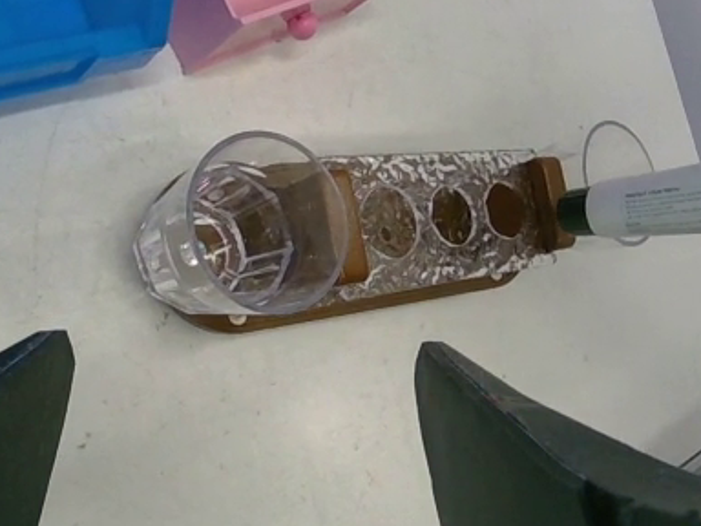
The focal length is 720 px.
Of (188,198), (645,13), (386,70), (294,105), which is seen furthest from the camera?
(645,13)

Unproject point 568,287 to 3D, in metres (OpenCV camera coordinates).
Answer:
(0.181, 0.021, 0.627)

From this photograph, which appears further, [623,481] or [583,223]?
[583,223]

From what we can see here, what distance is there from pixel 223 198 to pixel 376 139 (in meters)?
0.177

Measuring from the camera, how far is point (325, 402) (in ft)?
1.513

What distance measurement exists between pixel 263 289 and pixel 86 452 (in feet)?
0.422

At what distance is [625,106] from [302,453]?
1.588 ft

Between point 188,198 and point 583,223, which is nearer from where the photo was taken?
point 188,198

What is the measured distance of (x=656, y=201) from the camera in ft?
1.245

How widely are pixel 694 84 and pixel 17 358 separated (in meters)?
0.832

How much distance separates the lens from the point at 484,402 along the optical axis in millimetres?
108

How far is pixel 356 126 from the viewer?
1.685 ft

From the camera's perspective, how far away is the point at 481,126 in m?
0.593

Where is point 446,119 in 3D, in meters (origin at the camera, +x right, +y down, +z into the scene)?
(0.073, -0.111, 0.570)

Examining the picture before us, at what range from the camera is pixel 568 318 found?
620mm

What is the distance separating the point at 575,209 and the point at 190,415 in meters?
0.247

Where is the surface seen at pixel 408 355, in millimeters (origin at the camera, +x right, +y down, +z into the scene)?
(39, 65, 509)

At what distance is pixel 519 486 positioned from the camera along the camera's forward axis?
3.57 inches

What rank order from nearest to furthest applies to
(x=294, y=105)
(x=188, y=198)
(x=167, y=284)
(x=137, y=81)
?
1. (x=188, y=198)
2. (x=167, y=284)
3. (x=137, y=81)
4. (x=294, y=105)

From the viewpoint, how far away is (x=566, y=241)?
460mm

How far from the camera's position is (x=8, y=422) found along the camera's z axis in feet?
0.360

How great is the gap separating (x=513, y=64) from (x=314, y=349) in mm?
322

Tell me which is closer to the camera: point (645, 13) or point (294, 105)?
point (294, 105)
